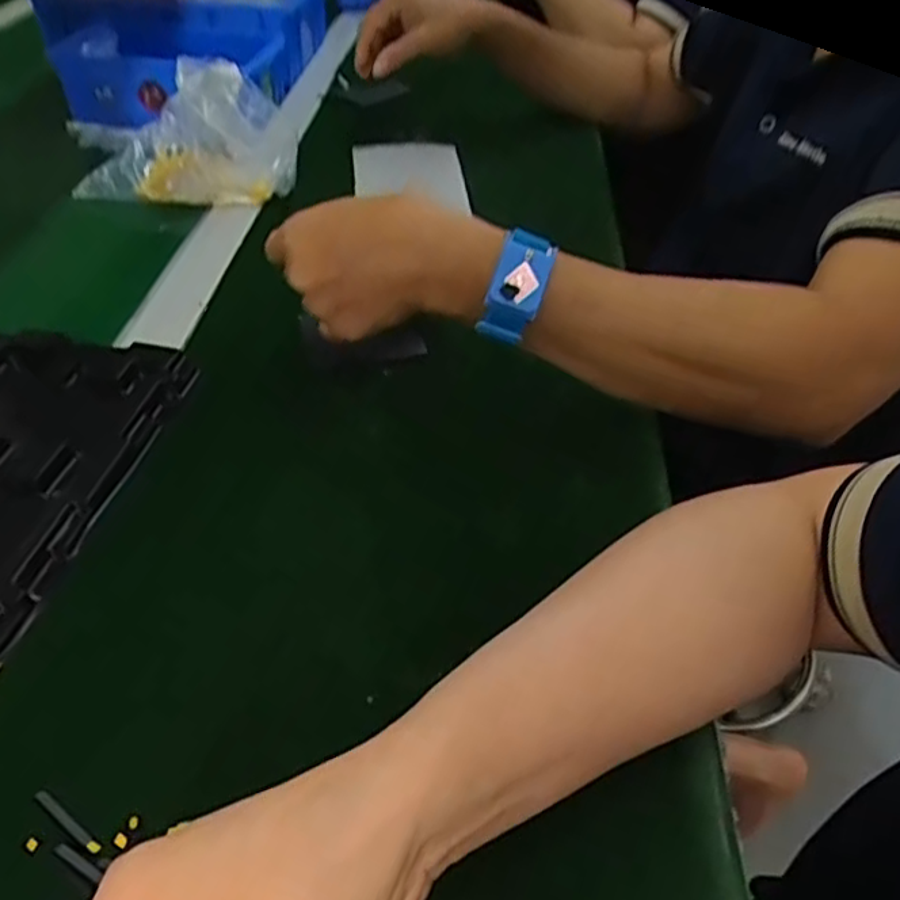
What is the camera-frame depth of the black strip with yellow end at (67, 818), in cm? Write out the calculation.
Edge pixels: (37, 792), (97, 853)
Actual size across the view ≈ 3.1 cm
Size in the image = √((97 − 37)² + (853 − 792)²) = 86 px
Focal length ≈ 750 px
Distance from the camera = focal length × actual size ÷ size in the image = 750 × 3.1 ÷ 86 = 27.0 cm
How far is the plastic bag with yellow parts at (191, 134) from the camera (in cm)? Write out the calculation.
Edge pixels: (89, 174), (293, 186)
Actual size across the view ≈ 18.3 cm
Size in the image = √((293 − 89)² + (186 − 174)²) = 204 px
Distance from the camera = focal length × actual size ÷ size in the image = 750 × 18.3 ÷ 204 = 67.3 cm
